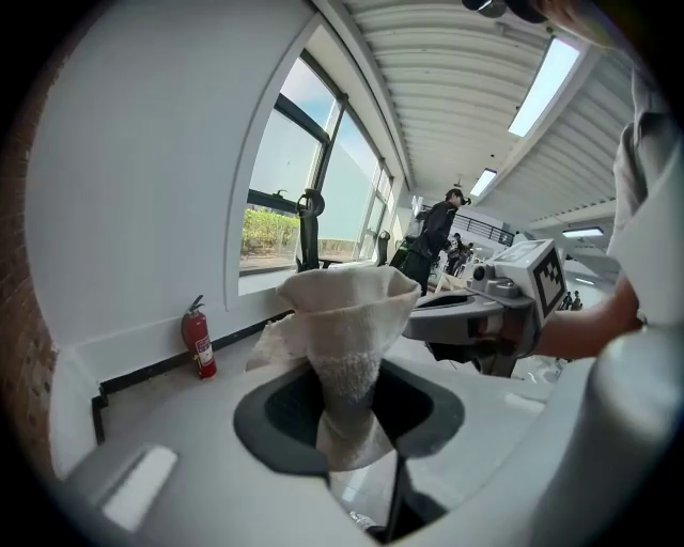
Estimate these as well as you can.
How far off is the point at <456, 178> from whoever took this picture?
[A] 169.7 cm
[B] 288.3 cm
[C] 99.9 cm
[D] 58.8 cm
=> B
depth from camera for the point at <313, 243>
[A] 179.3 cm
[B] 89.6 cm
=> B
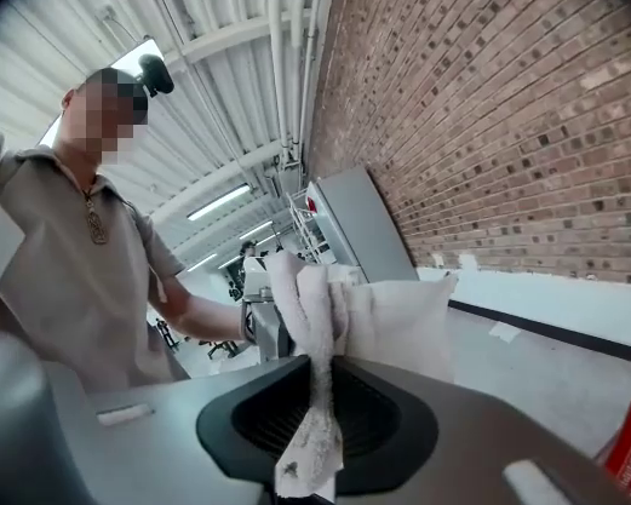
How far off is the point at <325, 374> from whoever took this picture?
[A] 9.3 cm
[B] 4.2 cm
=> A
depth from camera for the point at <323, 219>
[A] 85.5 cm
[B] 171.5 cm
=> B
